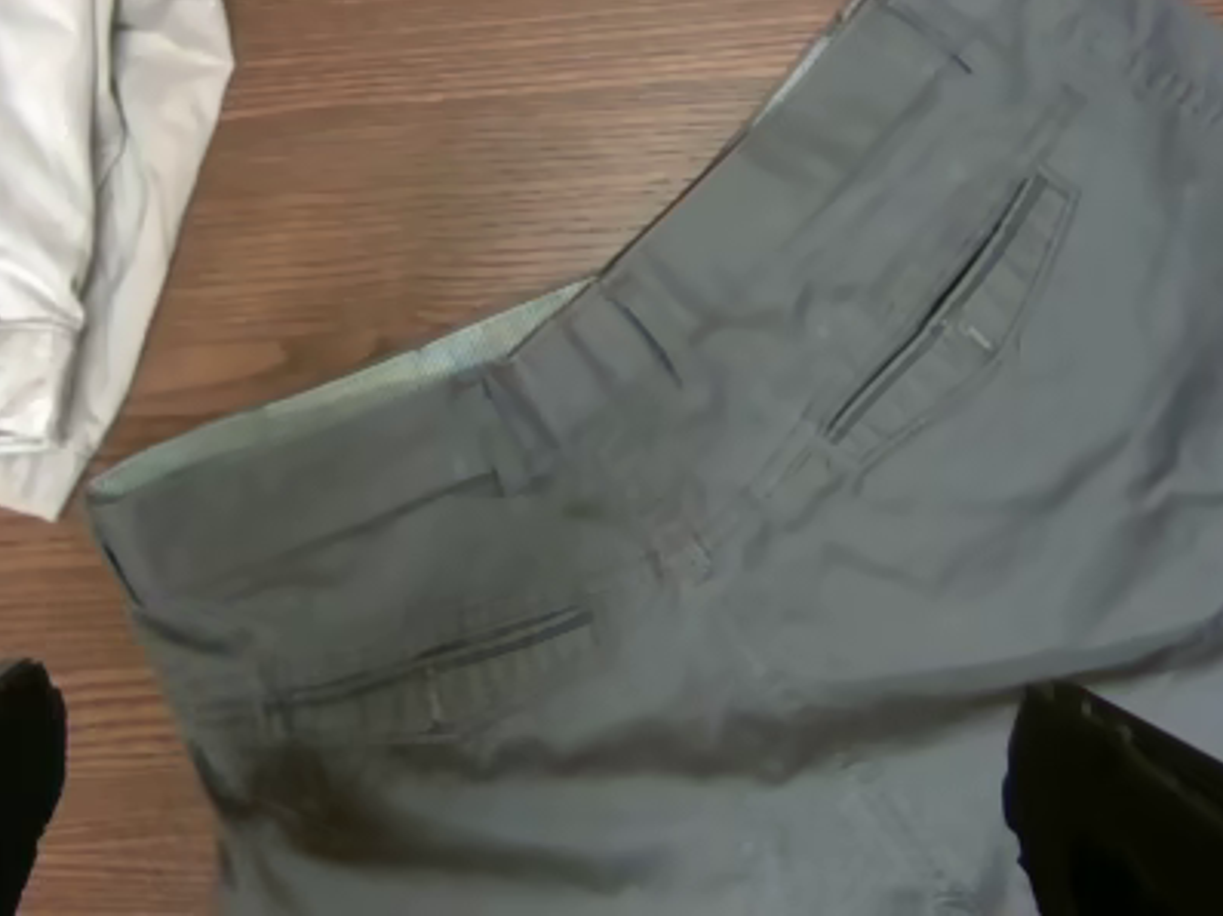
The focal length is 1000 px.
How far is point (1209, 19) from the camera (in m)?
0.385
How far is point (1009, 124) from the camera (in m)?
0.385
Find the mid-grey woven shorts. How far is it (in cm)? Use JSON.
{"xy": [1018, 404], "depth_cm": 38.2}
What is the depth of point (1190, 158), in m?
0.384
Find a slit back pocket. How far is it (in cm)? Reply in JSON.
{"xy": [951, 351], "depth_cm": 38.3}
